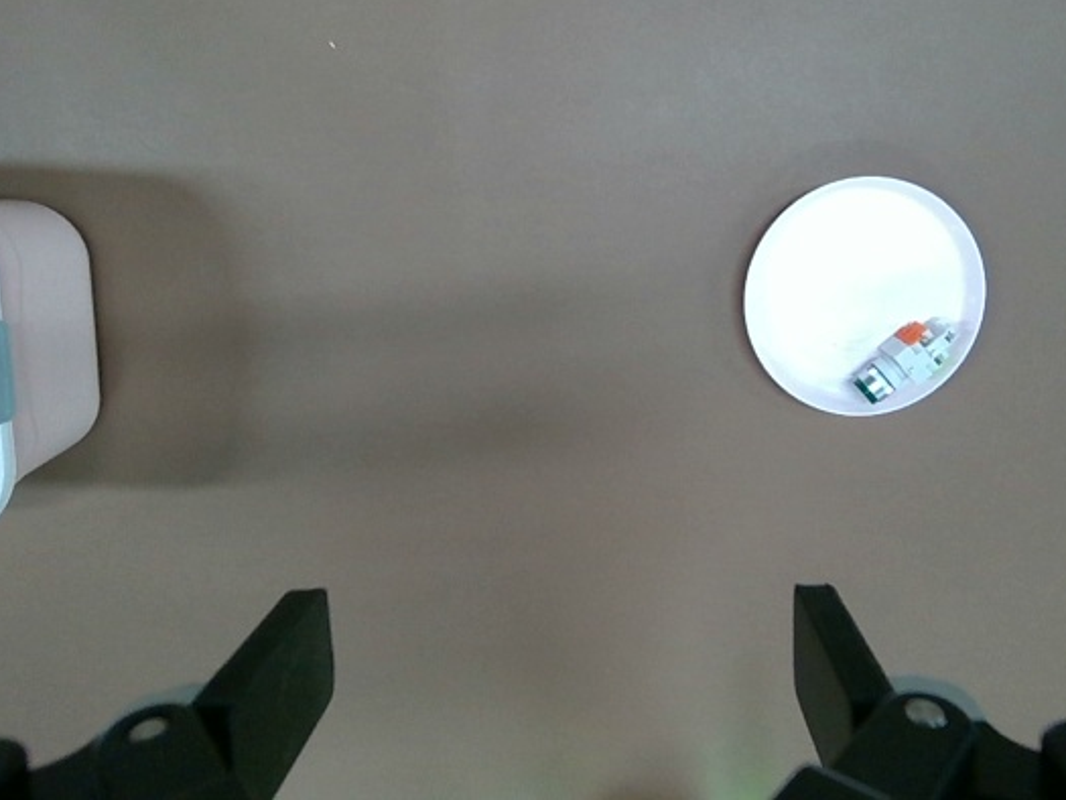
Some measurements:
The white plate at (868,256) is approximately 186 mm in width.
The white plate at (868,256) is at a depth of 607 mm.
